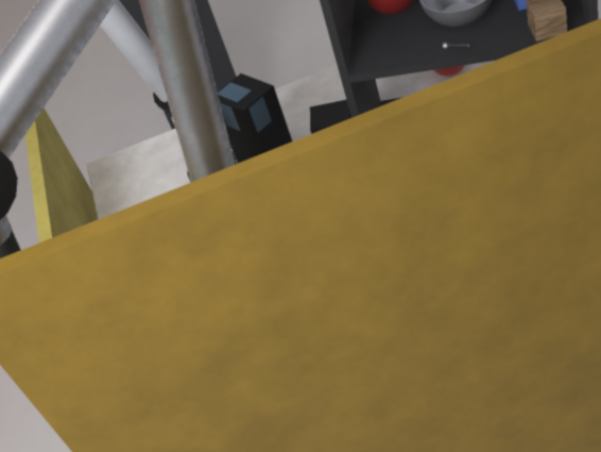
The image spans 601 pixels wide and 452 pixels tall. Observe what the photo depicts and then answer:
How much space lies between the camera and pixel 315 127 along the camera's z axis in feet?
5.146

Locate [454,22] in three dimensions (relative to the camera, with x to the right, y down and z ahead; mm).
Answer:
(225, -295, 1343)

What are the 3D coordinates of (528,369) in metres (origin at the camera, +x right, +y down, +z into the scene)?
(0.280, 0.176, 1.117)

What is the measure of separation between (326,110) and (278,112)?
0.452ft

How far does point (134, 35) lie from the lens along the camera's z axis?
1.391 m

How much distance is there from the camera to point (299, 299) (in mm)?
923

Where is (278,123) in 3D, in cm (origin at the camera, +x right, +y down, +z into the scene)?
(-3.5, -16.5, 149.3)

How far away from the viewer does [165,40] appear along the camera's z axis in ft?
3.397

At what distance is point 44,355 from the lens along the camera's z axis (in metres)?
0.871

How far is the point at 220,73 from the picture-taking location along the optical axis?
108.60 inches

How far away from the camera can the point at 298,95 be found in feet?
5.750

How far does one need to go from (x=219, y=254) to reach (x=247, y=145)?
2.163ft

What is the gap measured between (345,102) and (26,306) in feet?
2.890

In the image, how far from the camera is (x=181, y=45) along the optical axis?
103.9cm

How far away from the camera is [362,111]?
1.444 m

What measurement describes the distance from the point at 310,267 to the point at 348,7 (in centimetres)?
65.4
